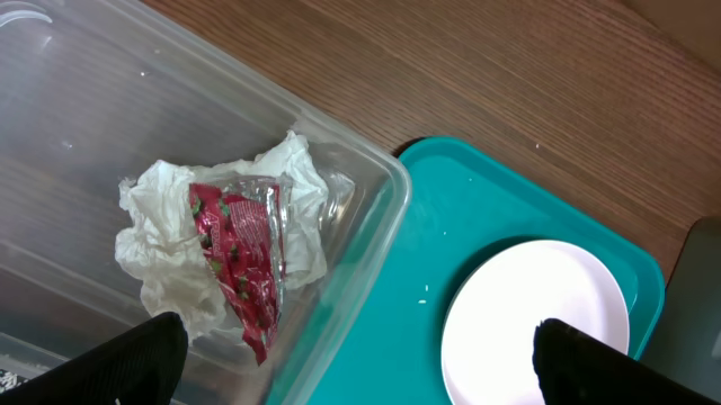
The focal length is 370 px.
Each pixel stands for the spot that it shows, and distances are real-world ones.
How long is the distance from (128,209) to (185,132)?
76 mm

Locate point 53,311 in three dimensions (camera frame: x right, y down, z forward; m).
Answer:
(-0.230, 0.080, 0.270)

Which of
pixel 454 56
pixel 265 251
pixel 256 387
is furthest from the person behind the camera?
pixel 454 56

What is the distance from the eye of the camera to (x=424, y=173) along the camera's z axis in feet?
1.039

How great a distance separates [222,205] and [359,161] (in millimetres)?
115

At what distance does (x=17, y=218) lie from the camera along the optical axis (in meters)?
0.264

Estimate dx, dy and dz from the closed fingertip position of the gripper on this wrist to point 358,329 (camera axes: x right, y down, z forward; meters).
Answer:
(-0.002, 0.073, 0.217)

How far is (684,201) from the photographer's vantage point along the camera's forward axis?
1.232 feet

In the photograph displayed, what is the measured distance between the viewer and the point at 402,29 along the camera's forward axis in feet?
1.027

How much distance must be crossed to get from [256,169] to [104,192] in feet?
0.408

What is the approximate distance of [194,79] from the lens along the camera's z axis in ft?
0.916

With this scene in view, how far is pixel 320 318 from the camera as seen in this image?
29.5cm

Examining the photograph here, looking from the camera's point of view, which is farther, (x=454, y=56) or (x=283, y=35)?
(x=454, y=56)

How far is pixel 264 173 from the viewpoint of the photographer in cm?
25.2

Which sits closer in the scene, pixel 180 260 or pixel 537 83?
pixel 180 260

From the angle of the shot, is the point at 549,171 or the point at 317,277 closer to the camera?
the point at 317,277

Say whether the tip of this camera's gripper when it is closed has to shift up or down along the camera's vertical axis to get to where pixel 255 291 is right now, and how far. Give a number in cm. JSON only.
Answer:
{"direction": "down", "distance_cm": 2.7}

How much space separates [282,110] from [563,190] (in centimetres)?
27.0

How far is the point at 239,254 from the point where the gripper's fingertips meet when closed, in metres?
0.171

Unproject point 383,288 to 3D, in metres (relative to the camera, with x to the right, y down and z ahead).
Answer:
(0.019, 0.073, 0.315)

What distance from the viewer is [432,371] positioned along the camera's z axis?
1.072 ft

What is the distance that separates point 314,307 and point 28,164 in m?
0.236

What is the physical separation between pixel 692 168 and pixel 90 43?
560mm

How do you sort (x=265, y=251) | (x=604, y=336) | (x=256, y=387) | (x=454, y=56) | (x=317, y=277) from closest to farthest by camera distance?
(x=265, y=251), (x=317, y=277), (x=256, y=387), (x=454, y=56), (x=604, y=336)

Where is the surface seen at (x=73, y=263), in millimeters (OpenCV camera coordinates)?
(-216, 45, 271)

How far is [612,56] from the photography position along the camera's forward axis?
353mm

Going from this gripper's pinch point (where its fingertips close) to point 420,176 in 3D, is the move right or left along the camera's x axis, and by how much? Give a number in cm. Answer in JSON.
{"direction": "right", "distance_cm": 5.2}
